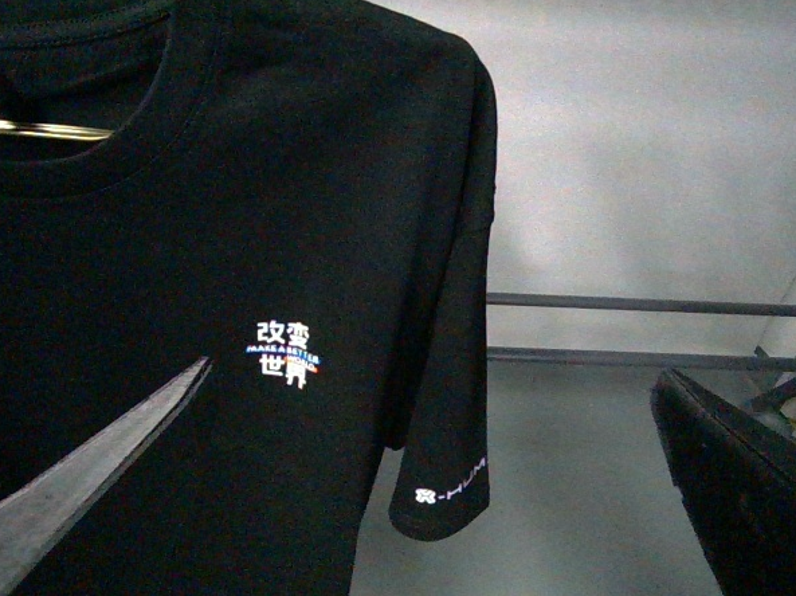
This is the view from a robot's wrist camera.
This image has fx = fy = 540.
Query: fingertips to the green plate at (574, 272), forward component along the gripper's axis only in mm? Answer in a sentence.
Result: I don't see the green plate anywhere in the frame.
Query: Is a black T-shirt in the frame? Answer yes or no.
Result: Yes
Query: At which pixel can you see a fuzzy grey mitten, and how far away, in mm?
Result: This image doesn't seem to have a fuzzy grey mitten in it.
